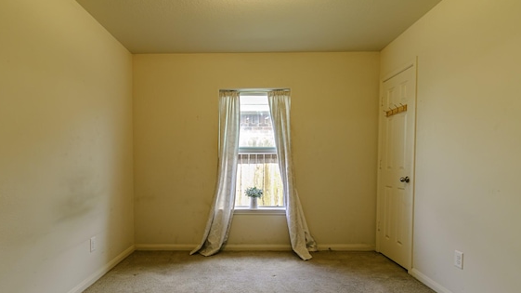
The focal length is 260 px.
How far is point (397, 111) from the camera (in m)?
2.831
